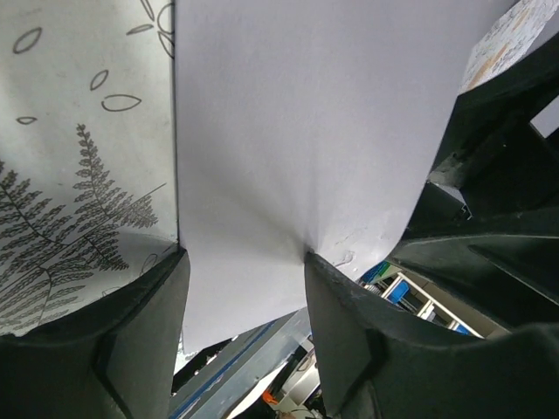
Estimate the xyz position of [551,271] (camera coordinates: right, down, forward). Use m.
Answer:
(0.109, 0.025, 0.158)

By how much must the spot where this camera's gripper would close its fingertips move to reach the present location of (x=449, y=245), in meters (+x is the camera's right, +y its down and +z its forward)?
(0.081, -0.006, 0.005)

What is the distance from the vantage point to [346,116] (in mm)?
137

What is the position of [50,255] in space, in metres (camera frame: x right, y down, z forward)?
(-0.060, 0.012, 0.093)

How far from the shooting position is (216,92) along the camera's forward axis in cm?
10.0

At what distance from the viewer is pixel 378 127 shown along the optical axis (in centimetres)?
15.1

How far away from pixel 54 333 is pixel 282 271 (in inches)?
4.88

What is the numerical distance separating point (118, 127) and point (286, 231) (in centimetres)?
9.0

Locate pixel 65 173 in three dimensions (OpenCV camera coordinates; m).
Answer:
(-0.048, -0.008, 0.081)

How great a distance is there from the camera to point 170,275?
11.2cm

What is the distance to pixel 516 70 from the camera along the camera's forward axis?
0.19 meters

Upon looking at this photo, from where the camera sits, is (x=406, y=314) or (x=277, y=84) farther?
(x=277, y=84)

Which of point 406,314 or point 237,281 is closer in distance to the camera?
point 406,314

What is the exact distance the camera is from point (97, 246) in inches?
4.13

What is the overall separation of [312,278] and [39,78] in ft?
0.32

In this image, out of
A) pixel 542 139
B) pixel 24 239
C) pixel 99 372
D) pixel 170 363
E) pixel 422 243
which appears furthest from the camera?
pixel 542 139

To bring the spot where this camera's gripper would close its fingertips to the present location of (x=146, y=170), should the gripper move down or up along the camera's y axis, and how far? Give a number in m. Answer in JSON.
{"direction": "up", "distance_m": 0.031}

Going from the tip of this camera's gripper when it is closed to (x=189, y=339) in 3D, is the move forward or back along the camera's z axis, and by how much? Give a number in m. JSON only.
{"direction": "forward", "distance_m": 0.041}

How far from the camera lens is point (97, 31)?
0.221 feet

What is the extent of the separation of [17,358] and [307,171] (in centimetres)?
11.4

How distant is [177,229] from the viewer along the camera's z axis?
13.4cm

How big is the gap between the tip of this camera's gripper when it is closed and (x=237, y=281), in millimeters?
27

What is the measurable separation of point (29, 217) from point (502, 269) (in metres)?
0.16

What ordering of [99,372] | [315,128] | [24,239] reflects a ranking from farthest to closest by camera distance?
1. [315,128]
2. [24,239]
3. [99,372]

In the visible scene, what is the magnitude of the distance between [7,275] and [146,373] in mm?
42

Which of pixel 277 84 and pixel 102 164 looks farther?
pixel 277 84

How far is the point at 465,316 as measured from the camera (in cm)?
418.9
